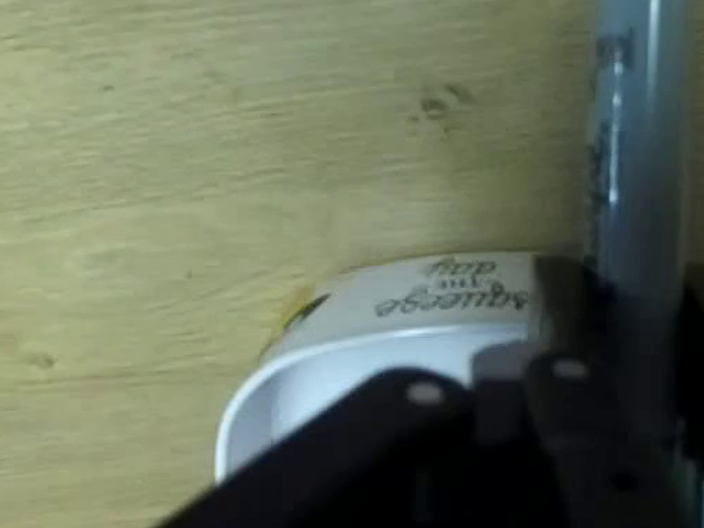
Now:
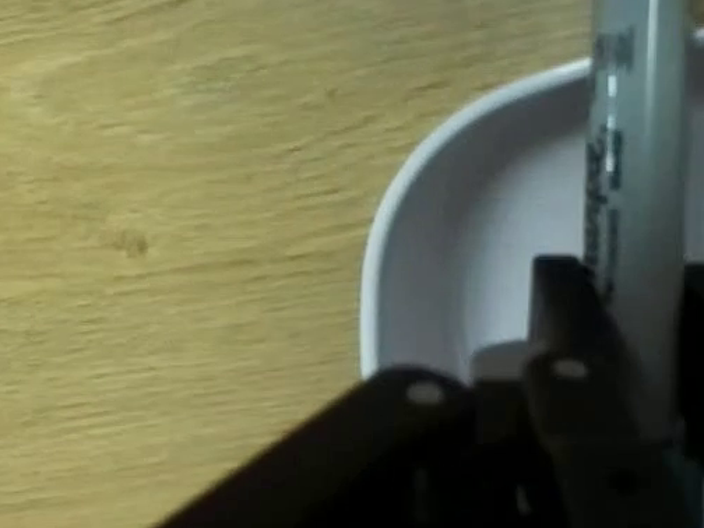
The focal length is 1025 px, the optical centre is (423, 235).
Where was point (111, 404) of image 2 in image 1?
[26, 460]
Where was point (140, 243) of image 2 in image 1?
[48, 360]
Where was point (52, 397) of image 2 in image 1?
out of view
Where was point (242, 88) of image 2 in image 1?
[125, 268]
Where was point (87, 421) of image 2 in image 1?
[7, 470]
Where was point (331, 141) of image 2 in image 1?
[189, 303]
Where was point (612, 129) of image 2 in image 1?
moved
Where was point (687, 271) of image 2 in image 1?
on the gripper
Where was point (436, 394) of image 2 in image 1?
on the gripper
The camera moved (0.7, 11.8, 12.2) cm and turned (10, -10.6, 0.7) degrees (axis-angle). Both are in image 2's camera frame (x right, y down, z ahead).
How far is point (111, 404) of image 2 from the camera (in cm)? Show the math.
Same point in image 1: (26, 460)
Lens distortion: small
Without the rotation = (26, 460) rotated by (-10, 10.6, -0.7) degrees = (221, 644)
Shift in y = 644 − 404 = 240 px
Pixels from centre = 644 − 235 = 409 px
Depth = (focal length × move down − pixels from centre × move ahead) / shift = (1025 × 11.8 − 409 × 12.2) / 240 = (12095 − 4989.8) / 240 = 7105.2 / 240 = 29.6 cm
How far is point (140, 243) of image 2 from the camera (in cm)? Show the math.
Same point in image 1: (48, 360)
Lens distortion: small
Without the rotation = (48, 360) rotated by (-10, 10.6, -0.7) degrees = (245, 540)
Shift in y = 540 − 243 = 297 px
Pixels from centre = 540 − 235 = 305 px
Depth = (focal length × move down − pixels from centre × move ahead) / shift = (1025 × 11.8 − 305 × 12.2) / 297 = (12095 − 3721) / 297 = 8374 / 297 = 28.2 cm
